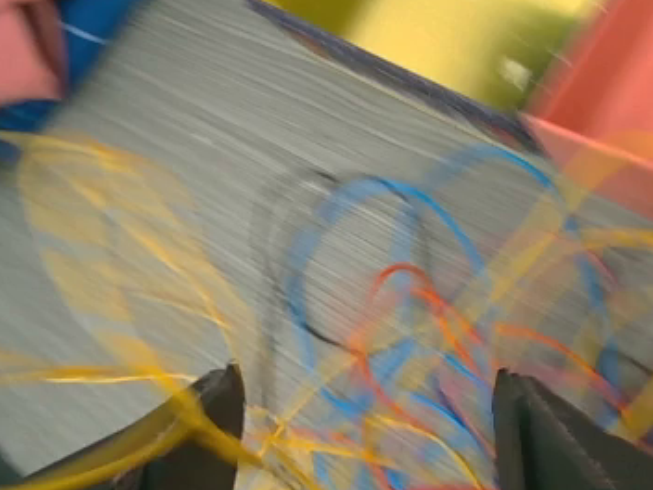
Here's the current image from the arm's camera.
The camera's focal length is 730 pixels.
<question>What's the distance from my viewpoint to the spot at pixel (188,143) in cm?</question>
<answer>41.2 centimeters</answer>
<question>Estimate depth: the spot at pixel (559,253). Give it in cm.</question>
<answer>29.7 centimeters</answer>
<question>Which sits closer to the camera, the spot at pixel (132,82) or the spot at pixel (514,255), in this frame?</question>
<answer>The spot at pixel (514,255)</answer>
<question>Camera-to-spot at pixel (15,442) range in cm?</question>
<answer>42.6 centimeters</answer>
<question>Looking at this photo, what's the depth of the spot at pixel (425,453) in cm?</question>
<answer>30.3 centimeters</answer>
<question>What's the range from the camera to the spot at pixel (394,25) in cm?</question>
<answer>36.0 centimeters</answer>
